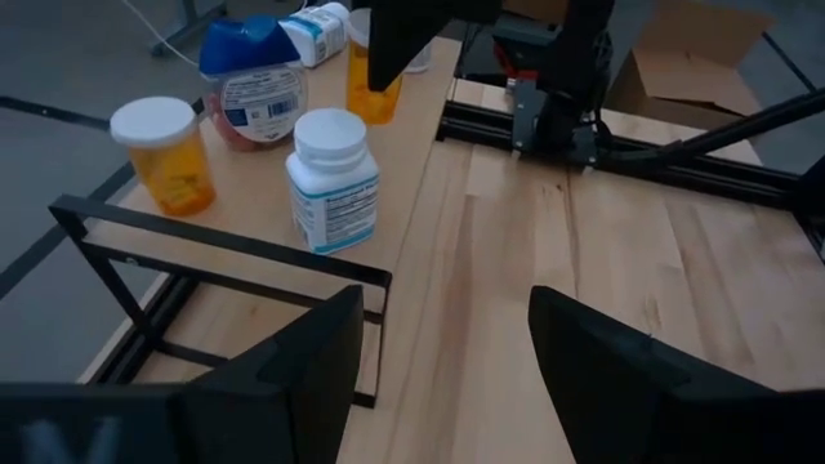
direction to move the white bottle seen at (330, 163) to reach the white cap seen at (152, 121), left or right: left
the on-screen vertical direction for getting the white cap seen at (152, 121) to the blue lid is up
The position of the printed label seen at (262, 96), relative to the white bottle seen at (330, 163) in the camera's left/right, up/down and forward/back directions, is 6.7 cm left, 6.4 cm up and 8.1 cm forward.
